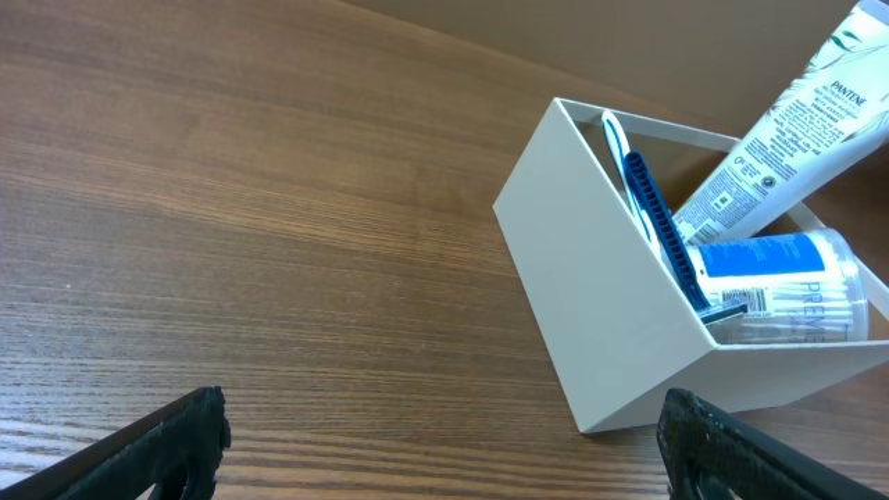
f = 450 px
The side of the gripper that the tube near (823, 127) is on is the right.
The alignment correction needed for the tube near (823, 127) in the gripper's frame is 23 centimeters right and 2 centimeters up.
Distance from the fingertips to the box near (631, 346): 16 centimeters.
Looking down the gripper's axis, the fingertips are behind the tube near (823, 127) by 21 centimeters.
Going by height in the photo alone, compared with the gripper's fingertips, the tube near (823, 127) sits higher.
